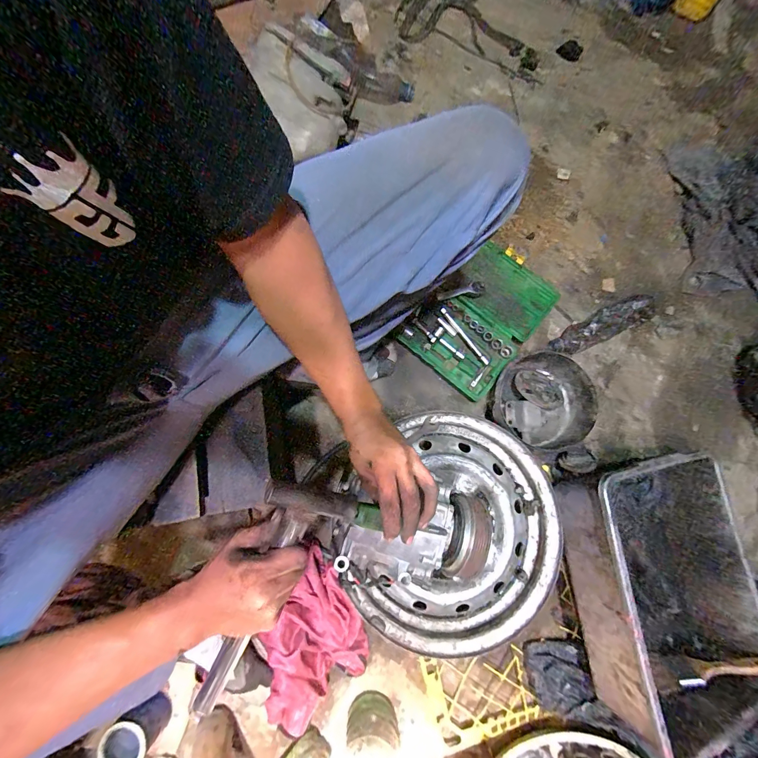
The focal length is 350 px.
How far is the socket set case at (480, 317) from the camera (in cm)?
75.3
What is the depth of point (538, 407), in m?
0.665
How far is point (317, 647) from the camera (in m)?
0.564
